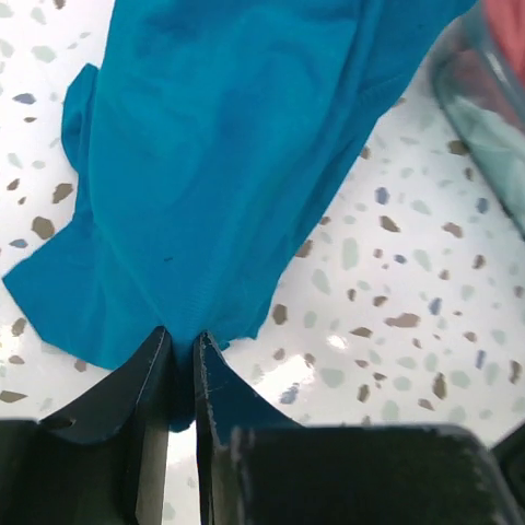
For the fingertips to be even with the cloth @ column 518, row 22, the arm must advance 0.289 m.
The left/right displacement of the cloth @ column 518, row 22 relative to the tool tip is 0.261 m to the right.
